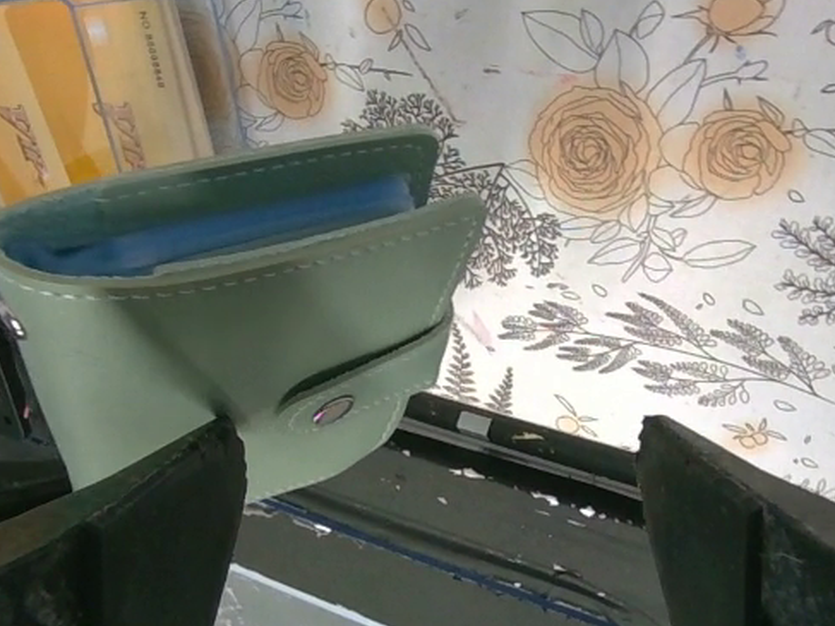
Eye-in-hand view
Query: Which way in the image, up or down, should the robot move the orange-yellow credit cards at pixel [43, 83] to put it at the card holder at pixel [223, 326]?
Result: down
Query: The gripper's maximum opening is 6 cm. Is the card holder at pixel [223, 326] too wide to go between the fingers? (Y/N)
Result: Y
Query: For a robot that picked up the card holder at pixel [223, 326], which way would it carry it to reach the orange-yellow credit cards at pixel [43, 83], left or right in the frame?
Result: left
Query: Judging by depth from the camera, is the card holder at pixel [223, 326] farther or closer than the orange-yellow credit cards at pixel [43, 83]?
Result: closer
